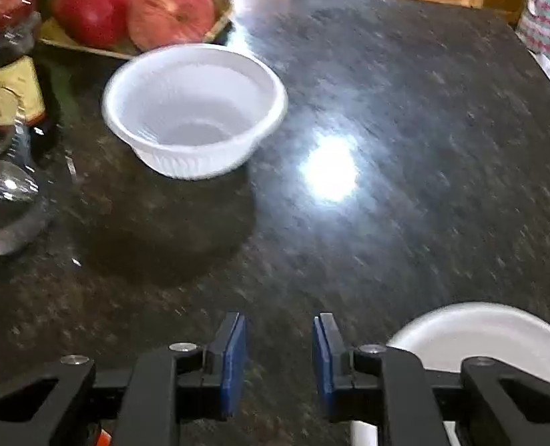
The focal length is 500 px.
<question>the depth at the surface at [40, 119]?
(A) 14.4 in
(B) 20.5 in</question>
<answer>A</answer>
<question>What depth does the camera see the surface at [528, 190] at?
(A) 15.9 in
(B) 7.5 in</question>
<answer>A</answer>
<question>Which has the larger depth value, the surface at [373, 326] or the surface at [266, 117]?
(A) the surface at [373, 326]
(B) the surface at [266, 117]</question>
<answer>B</answer>
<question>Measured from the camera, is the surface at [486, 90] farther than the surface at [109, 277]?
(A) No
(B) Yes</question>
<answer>B</answer>
